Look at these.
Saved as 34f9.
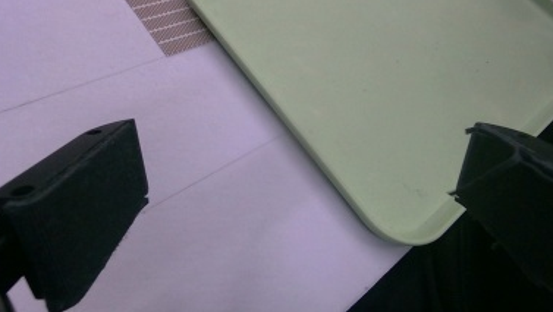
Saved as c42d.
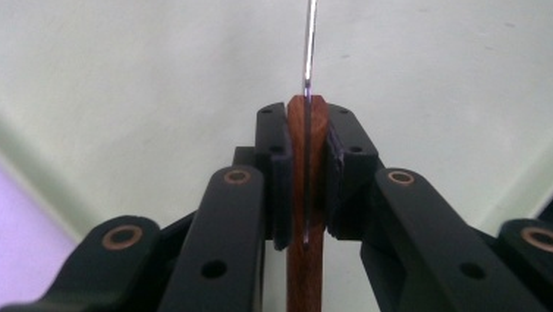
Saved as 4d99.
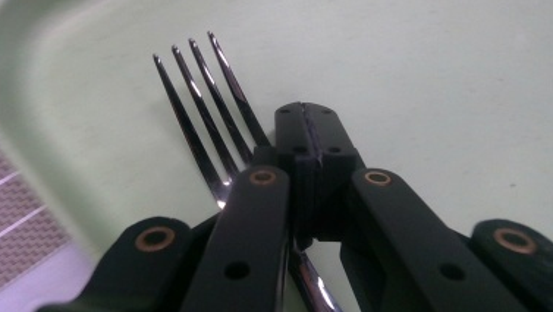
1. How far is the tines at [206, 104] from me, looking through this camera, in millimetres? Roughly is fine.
I'd say 104 millimetres.
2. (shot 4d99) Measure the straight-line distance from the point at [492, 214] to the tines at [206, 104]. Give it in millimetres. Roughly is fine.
Estimated: 117 millimetres.
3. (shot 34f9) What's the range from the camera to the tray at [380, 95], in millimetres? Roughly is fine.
The tray at [380, 95] sits about 246 millimetres away.
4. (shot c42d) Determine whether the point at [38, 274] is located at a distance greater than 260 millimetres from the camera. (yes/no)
no
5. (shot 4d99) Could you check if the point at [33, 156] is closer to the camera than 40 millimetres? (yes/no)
no
